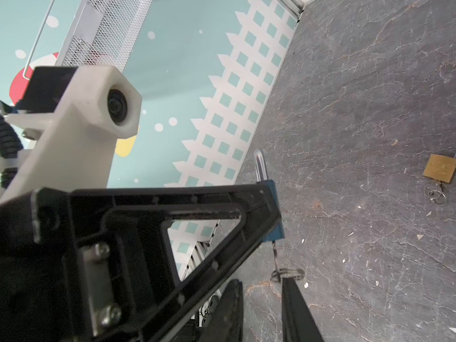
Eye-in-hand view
Would the gripper still be short of the brass padlock located at [440, 167] after advancing 30 centimeters in the direction it points? Write 1 for yes and 0 for no. Answer: 0
lateral offset of the brass padlock located at [440, 167] from the gripper fingers? Answer: That's 18.8 centimeters to the right.
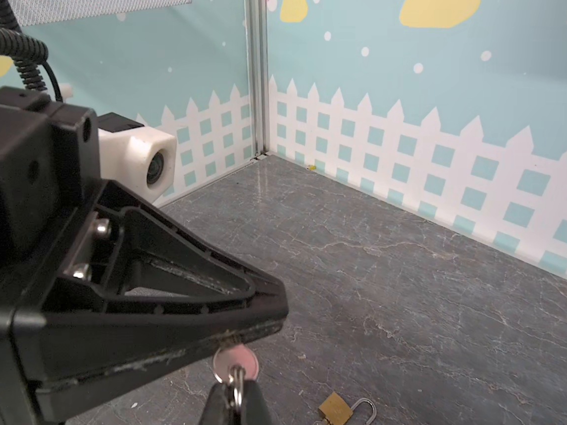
Would the gripper still be short of the brass padlock located at [335, 409] after advancing 10 centimeters in the direction it points? Write 1 for yes and 0 for no. Answer: 1
lateral offset of the brass padlock located at [335, 409] from the gripper fingers? Answer: That's 10.0 centimeters to the right.
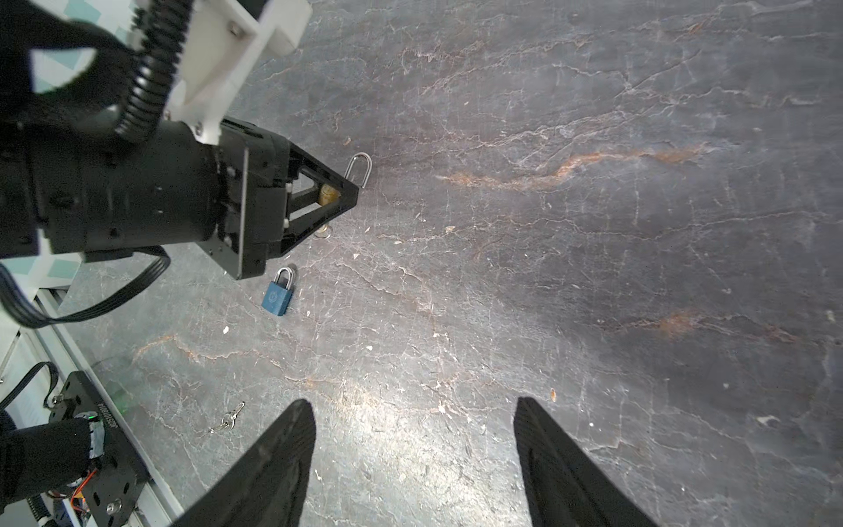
Would the gripper still be short of the padlock located at [276, 299] after advancing 30 centimeters in the direction it points? Write 1 for yes and 0 for no. Answer: 0
lateral offset of the padlock located at [276, 299] from the gripper fingers? Answer: That's 12.7 centimeters to the left.
